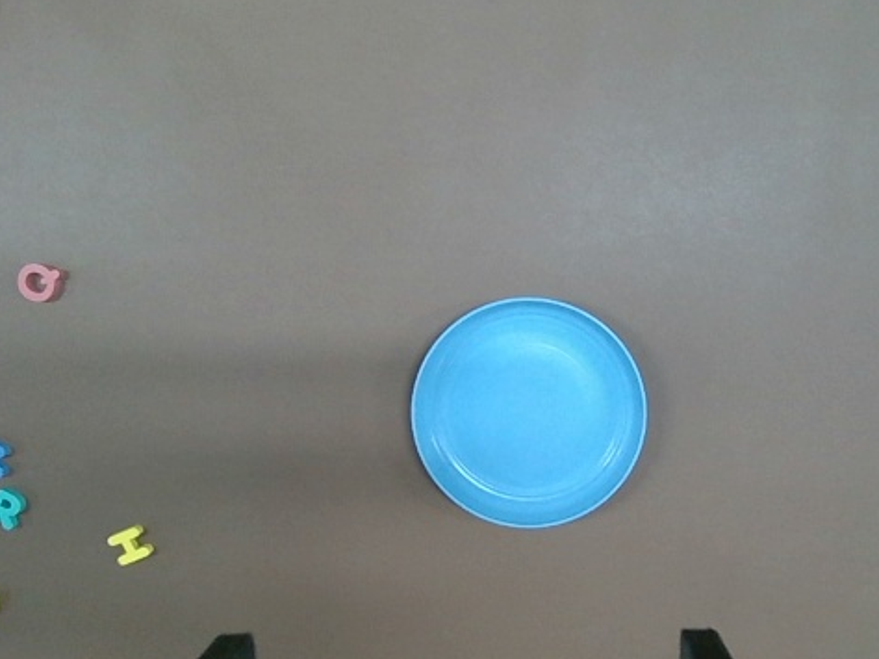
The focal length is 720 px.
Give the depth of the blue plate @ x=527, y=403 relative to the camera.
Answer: 24.4 in
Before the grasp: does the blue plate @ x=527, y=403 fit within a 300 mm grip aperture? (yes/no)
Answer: Yes
